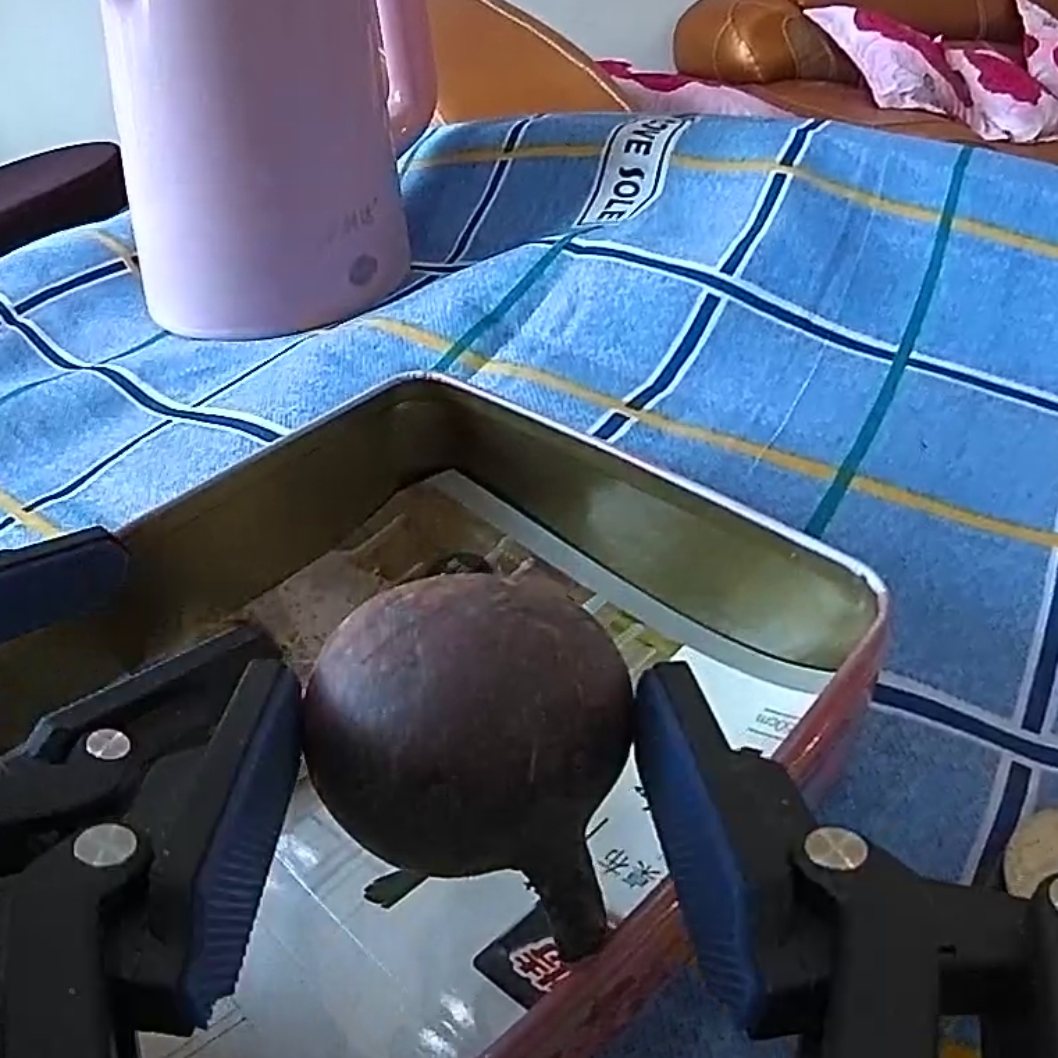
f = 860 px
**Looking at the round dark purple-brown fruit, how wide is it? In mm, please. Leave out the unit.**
44

